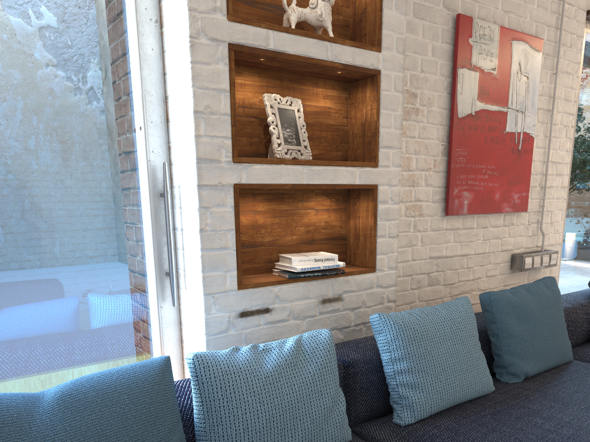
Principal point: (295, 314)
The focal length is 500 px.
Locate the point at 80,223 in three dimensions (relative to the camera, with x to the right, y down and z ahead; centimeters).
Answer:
(-73, -31, 172)

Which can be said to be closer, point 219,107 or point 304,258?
point 219,107

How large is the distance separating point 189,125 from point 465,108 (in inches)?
62.1

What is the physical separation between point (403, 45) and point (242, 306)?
49.6 inches

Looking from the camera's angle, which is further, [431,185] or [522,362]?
[431,185]

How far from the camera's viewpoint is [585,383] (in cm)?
214

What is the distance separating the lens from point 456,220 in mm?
2713

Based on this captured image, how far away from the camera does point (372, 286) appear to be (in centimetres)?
219

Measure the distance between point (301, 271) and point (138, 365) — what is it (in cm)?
84

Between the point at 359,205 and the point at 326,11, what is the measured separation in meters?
0.74

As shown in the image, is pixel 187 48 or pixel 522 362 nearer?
pixel 187 48

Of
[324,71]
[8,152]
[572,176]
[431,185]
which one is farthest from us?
[572,176]

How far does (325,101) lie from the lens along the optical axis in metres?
2.08

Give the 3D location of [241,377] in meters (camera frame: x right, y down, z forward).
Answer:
(-0.15, 0.18, 1.44)

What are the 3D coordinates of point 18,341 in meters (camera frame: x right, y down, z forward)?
(-0.92, 0.09, 1.67)

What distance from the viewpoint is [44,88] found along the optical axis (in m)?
1.58

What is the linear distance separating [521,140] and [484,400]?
66.4 inches

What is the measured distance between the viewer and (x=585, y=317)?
2783mm

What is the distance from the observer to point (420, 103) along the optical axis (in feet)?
7.87

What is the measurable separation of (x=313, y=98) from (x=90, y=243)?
41.6 inches

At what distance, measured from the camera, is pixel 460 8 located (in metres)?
2.44

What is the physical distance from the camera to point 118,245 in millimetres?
1803

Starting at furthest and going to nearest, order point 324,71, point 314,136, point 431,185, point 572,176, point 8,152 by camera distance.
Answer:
1. point 572,176
2. point 431,185
3. point 314,136
4. point 324,71
5. point 8,152
